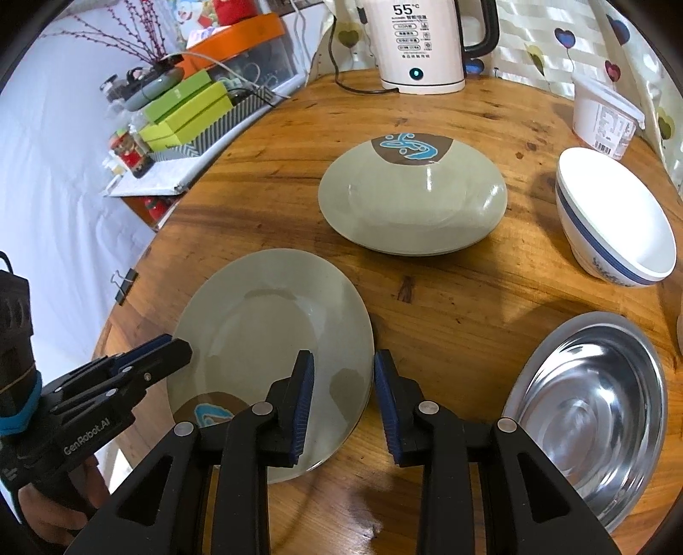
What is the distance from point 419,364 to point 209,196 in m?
0.309

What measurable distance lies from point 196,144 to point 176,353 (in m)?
0.416

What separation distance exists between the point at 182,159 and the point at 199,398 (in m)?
0.503

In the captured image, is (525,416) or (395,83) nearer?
(525,416)

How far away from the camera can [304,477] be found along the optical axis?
0.408ft

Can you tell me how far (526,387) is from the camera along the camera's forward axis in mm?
85

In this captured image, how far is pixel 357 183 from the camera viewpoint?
0.208 metres

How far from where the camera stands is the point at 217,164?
337 mm

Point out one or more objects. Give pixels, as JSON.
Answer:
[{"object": "white tub", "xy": [603, 115]}, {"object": "steel bowl", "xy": [588, 410]}]

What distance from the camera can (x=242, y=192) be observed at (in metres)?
0.270

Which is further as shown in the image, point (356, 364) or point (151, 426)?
point (151, 426)

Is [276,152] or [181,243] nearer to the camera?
[181,243]

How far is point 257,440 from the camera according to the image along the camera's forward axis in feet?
0.209

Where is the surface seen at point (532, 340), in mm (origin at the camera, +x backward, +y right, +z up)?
(-126, 115, -30)

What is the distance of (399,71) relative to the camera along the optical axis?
0.284 m

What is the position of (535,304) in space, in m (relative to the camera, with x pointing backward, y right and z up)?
(-0.135, 0.125, -0.009)

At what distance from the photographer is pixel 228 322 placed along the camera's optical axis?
0.547ft

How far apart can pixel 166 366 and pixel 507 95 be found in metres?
0.538
